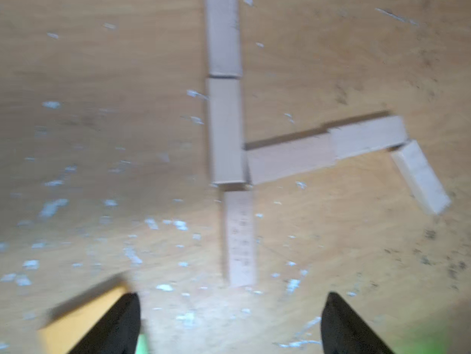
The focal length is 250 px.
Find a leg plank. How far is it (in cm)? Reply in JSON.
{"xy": [239, 242], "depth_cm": 21.8}
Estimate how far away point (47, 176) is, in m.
0.202
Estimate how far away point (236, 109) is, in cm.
22.8
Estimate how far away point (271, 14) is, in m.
0.258
